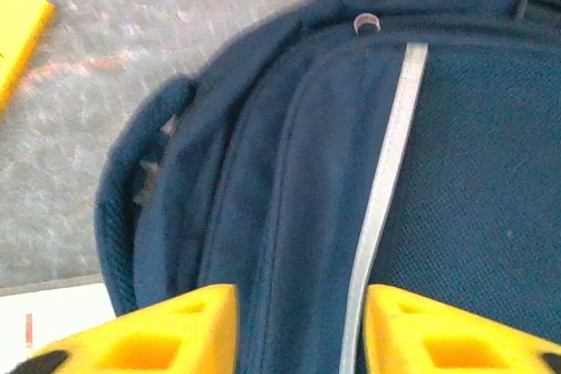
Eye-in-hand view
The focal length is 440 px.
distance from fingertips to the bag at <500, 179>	136 mm
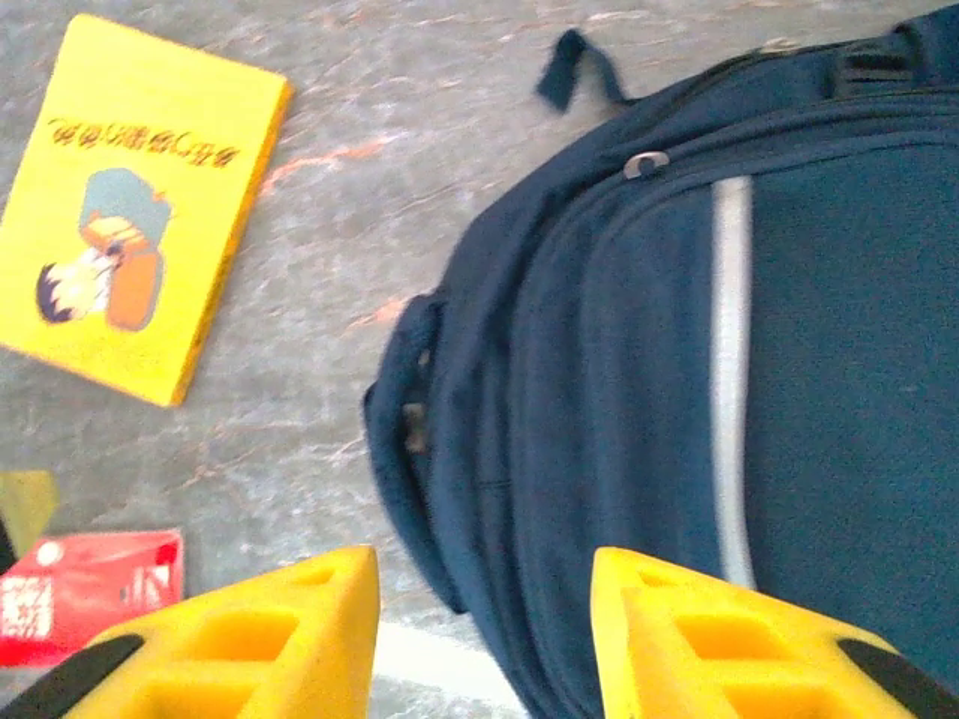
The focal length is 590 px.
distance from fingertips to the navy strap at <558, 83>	316 mm
